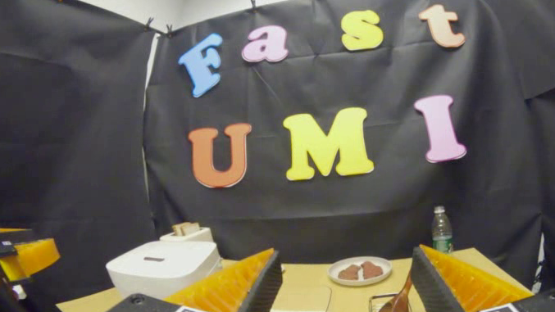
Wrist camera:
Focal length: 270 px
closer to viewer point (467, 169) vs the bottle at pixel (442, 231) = the bottle at pixel (442, 231)
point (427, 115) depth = 35.4 inches
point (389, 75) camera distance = 39.3 inches
